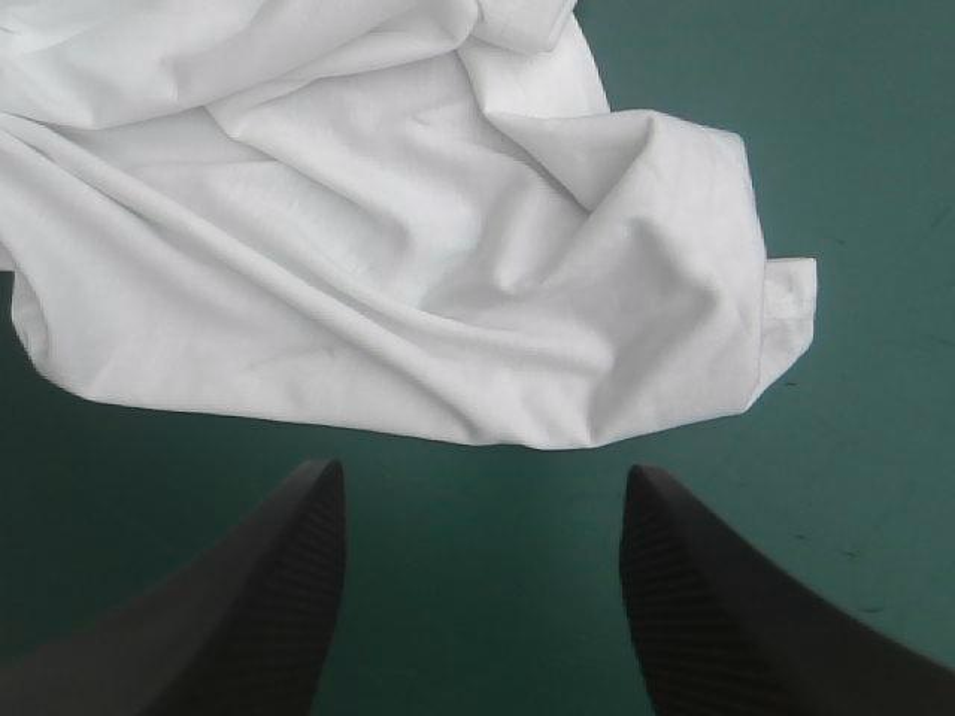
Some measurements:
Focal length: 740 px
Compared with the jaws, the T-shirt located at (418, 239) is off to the left.
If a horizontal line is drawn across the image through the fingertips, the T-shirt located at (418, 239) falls above it.
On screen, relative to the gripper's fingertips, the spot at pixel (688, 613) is lower.
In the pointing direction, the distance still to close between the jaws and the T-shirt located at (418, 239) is 16.5 centimeters.
